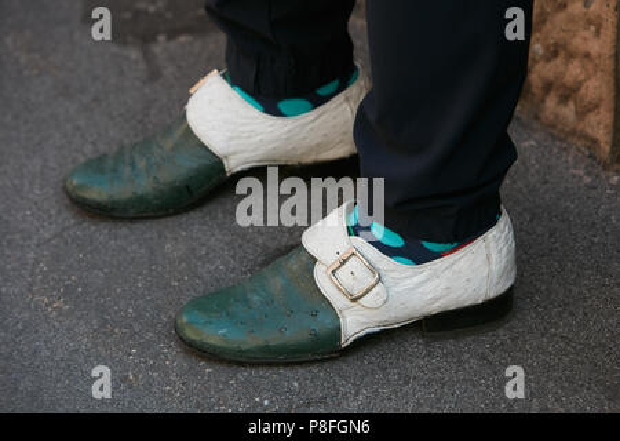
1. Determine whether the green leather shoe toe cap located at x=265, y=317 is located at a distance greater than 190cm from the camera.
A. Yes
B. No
B
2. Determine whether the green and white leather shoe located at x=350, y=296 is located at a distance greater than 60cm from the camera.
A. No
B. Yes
B
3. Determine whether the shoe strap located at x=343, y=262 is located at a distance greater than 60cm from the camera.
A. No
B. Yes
B
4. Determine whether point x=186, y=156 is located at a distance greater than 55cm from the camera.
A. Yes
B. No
A
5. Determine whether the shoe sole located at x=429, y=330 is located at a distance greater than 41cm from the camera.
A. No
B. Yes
B
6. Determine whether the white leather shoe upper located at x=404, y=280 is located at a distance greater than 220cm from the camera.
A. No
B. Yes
A
